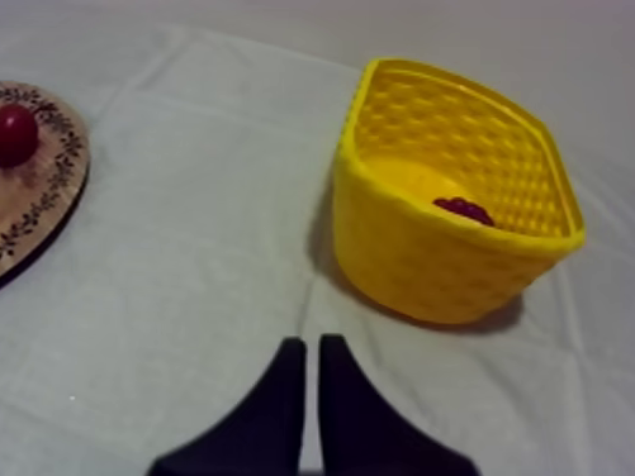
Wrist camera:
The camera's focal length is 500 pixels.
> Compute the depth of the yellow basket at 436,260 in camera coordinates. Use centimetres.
About 29.2 cm from the camera.
